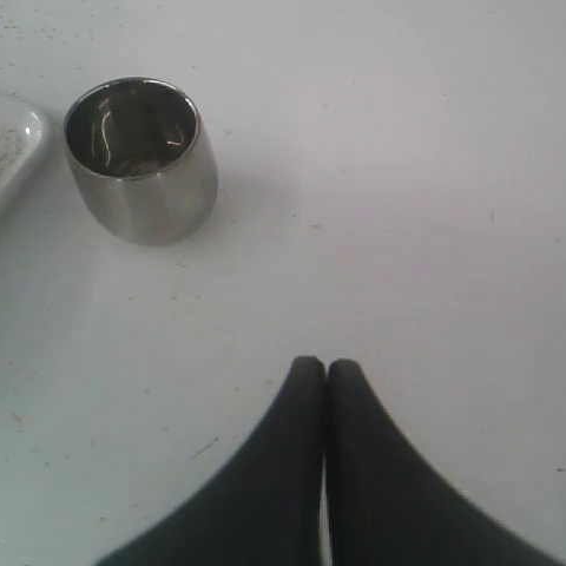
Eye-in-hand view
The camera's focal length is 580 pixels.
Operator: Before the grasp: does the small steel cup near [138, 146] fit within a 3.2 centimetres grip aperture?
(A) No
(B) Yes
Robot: A
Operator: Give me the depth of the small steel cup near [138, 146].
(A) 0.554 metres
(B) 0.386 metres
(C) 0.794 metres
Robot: B
